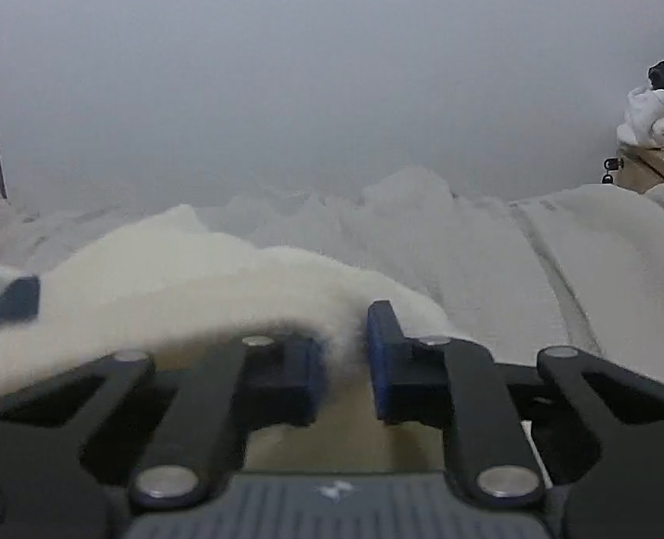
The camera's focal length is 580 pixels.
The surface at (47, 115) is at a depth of 1.413 m.
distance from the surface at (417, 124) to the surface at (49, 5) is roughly 1.014 m
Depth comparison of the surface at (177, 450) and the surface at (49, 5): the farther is the surface at (49, 5).
